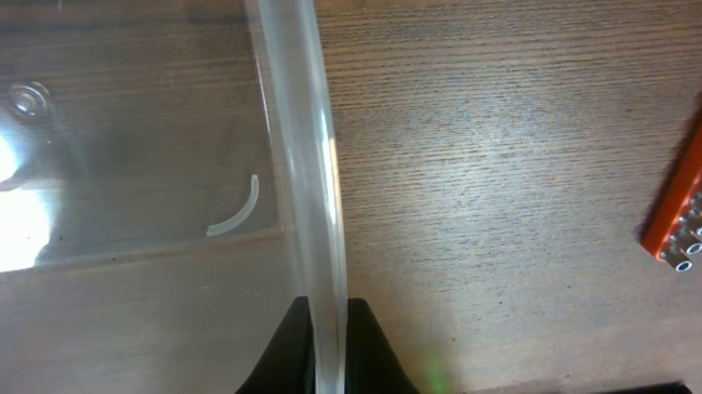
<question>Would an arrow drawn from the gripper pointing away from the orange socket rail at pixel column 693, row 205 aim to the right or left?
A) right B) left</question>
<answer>B) left</answer>
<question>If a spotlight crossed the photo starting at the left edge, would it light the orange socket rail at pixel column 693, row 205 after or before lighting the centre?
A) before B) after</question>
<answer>B) after</answer>
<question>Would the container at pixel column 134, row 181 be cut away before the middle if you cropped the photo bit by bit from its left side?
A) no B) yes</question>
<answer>B) yes</answer>
